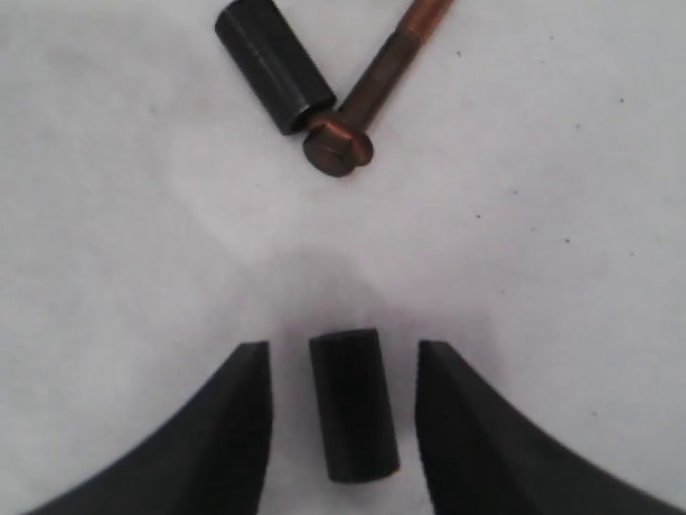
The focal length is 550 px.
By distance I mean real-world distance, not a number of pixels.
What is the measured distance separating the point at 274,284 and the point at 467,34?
0.10 m

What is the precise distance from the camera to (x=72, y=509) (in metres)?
0.06

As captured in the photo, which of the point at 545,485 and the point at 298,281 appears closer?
the point at 545,485

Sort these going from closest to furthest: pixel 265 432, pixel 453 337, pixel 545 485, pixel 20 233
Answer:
pixel 545 485 → pixel 265 432 → pixel 20 233 → pixel 453 337

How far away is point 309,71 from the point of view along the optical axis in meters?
0.14

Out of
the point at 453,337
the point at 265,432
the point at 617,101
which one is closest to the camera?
the point at 265,432

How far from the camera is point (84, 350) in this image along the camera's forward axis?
0.454 feet

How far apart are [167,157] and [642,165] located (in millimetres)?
146

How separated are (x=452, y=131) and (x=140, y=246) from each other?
0.313ft

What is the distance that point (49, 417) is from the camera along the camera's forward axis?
0.14 meters

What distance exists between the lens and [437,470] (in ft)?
0.34

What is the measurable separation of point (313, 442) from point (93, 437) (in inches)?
2.13

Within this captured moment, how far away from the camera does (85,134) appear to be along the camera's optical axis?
0.14 m

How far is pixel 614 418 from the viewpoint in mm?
166

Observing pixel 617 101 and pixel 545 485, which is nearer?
pixel 545 485

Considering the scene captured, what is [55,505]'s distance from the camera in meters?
0.06

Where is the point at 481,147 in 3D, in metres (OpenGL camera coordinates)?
(0.042, 0.034, -0.168)

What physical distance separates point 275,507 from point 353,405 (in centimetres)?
3.5

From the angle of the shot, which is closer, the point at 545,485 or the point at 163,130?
the point at 545,485

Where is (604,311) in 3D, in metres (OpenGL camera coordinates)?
(0.079, -0.016, -0.169)

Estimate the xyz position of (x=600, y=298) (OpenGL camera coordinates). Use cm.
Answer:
(7.8, -1.2, -16.9)

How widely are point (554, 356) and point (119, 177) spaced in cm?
13.2

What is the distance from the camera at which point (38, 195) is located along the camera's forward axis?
14.0 centimetres
